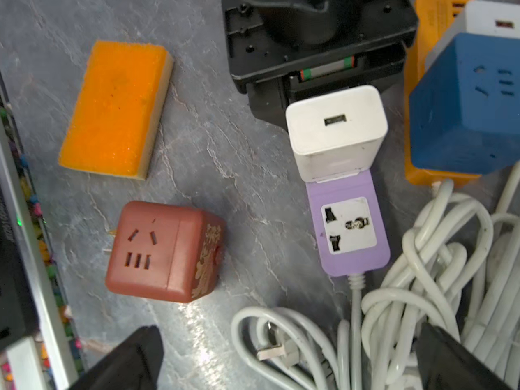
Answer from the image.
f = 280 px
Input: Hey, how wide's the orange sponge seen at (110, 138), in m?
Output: 0.073 m
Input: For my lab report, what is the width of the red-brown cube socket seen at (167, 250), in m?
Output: 0.072 m
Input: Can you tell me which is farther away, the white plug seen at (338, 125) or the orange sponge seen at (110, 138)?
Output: the orange sponge
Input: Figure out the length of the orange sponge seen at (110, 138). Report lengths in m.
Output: 0.115 m
